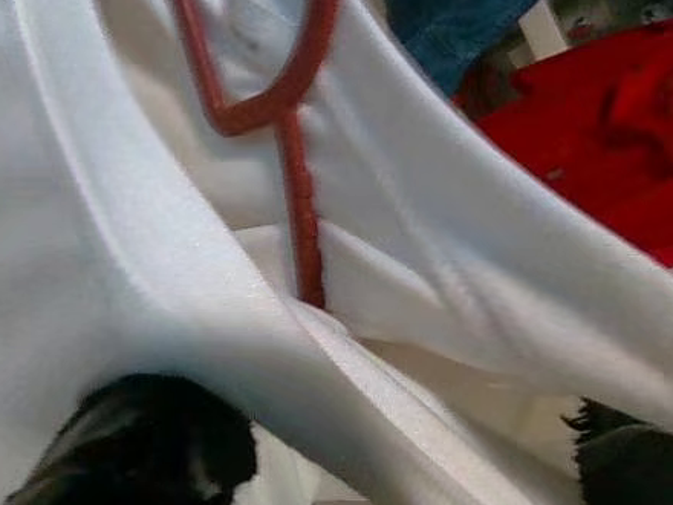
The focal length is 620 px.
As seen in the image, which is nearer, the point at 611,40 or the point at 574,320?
the point at 574,320

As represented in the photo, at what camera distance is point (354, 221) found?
0.10m

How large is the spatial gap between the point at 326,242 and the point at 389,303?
1.5 centimetres

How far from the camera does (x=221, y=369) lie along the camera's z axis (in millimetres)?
68

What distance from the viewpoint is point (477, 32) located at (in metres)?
0.60

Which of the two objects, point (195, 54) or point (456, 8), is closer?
point (195, 54)

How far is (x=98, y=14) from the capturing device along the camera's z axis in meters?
0.10

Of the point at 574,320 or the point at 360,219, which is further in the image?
the point at 360,219

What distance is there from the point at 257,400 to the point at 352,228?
0.04 metres

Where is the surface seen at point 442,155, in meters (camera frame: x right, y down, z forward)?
(0.014, -0.013, 0.079)

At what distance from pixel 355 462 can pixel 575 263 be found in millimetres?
33

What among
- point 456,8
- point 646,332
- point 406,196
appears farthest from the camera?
point 456,8

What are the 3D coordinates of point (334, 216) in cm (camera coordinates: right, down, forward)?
(0.0, -0.6, 10.0)

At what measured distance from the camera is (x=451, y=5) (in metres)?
0.61

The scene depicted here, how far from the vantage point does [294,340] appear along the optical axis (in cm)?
6.7

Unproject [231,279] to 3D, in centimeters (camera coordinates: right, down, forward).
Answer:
(-1.2, 0.3, 6.9)

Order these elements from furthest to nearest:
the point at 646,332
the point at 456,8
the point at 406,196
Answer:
the point at 456,8
the point at 406,196
the point at 646,332

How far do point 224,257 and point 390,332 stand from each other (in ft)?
0.12

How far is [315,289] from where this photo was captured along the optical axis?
10.2 cm

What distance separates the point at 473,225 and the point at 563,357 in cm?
2.0

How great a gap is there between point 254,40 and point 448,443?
79mm

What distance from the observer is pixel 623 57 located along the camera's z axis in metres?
0.71

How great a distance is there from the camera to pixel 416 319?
0.09m
